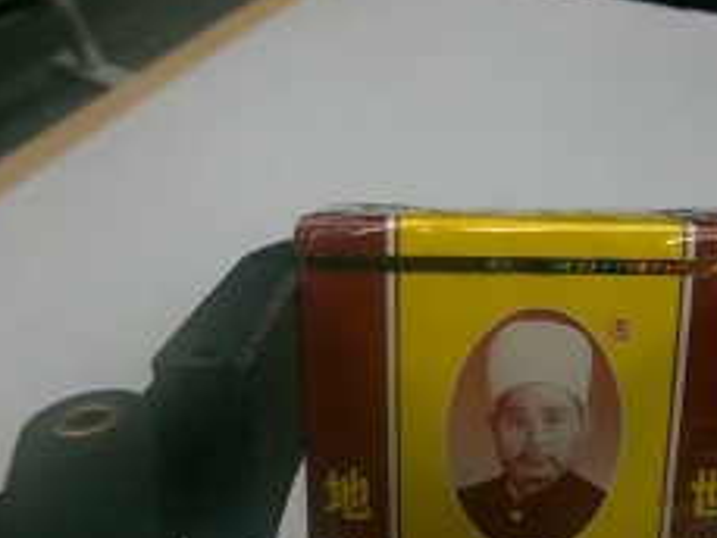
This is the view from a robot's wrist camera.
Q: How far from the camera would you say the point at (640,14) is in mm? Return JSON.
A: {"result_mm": 473}
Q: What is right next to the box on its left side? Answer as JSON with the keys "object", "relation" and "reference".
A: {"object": "dark gripper jaw", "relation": "next to", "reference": "box"}
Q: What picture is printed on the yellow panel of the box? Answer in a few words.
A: An oval portrait of a man in a tall hat
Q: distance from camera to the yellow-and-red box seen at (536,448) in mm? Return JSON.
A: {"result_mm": 89}
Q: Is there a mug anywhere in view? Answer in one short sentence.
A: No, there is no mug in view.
